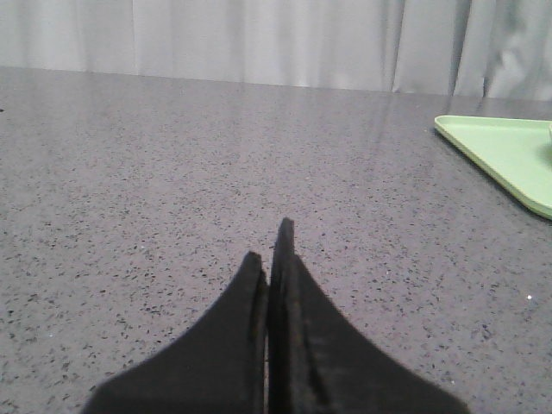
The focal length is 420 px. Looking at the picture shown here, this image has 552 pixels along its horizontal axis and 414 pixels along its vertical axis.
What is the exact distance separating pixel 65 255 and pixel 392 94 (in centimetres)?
61.6

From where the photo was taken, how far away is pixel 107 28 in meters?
0.69

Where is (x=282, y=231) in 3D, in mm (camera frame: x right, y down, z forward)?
(2, 13, 127)

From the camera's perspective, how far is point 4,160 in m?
0.37

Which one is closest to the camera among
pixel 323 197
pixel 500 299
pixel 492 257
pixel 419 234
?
pixel 500 299

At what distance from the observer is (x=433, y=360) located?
199 mm

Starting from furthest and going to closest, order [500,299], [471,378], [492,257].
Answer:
[492,257] > [500,299] > [471,378]

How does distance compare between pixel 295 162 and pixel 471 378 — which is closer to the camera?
pixel 471 378

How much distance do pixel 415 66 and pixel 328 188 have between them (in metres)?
0.47

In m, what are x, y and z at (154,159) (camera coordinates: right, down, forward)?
(-0.114, -0.026, 0.397)

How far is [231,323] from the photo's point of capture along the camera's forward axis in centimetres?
8.0

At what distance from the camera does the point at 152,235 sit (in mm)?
278

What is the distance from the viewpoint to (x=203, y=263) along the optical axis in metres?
0.26

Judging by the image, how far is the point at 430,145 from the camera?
1.604 ft

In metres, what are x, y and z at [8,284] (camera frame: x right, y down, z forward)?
(-0.144, 0.052, 0.228)

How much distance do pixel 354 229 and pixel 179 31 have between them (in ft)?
1.76

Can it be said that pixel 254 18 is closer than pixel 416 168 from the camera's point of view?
No

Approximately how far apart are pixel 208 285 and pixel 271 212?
3.69 inches

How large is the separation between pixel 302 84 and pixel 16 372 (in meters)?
0.65

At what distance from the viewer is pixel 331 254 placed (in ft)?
0.89

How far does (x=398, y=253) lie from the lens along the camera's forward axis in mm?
279

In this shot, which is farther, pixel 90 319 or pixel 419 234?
pixel 419 234

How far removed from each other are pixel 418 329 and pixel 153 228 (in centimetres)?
17.7
